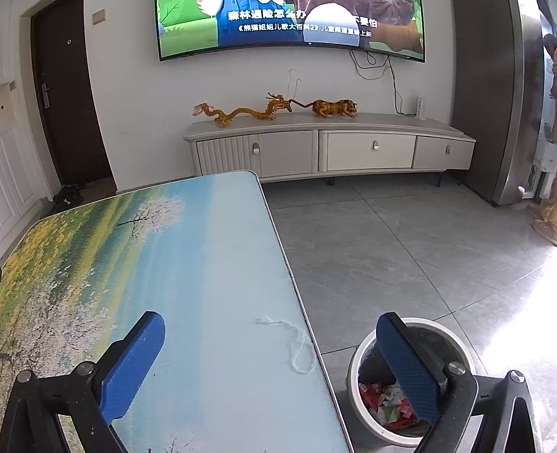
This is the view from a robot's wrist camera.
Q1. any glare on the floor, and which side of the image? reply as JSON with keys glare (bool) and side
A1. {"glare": true, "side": "right"}

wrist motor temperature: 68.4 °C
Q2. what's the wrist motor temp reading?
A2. 68.4 °C

Q3. How far away from the viewer does the spot at (x=303, y=377) sit? [inches] A rough figure will do. Just the number.
A3. 7

Q4. Please estimate how far the landscape-printed table at (x=213, y=285) lies from the TV cabinet at (x=329, y=148). [inches] A rough figure will do. Just the number.
A4. 46

Q5. Figure out whether the spot at (x=258, y=417) or the spot at (x=430, y=119) is nearer the camera.
A5. spot at (x=258, y=417)

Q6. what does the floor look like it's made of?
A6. It looks like large, glossy grey tiles.

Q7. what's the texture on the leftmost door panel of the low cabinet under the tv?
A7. vertical ridges

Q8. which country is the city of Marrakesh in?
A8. Marrakesh is in Morocco.

Q9. Say which is more distant from the camera: the landscape-printed table at (x=213, y=285) or the TV cabinet at (x=329, y=148).
A9. TV cabinet

